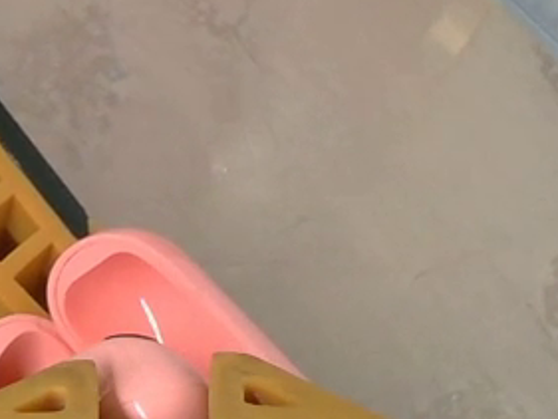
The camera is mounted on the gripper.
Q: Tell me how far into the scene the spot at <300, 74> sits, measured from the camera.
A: ~55.4 centimeters
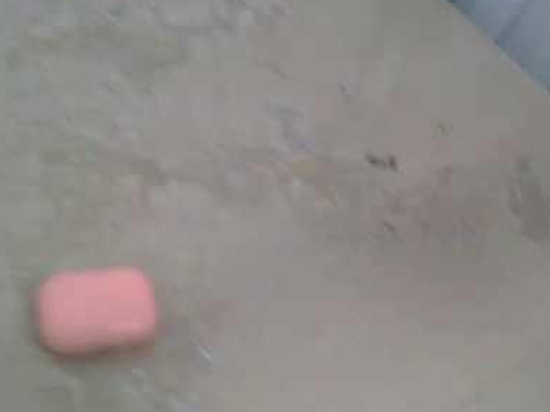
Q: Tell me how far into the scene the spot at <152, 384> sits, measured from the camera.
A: ~28.9 centimeters
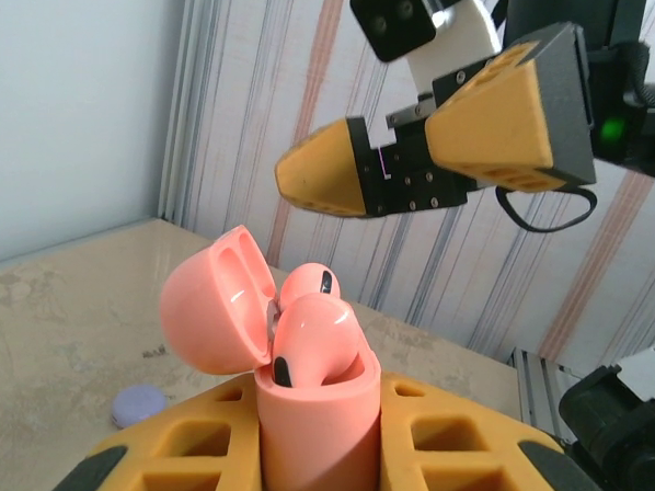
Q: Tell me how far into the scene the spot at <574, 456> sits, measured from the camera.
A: ~41.3 centimeters
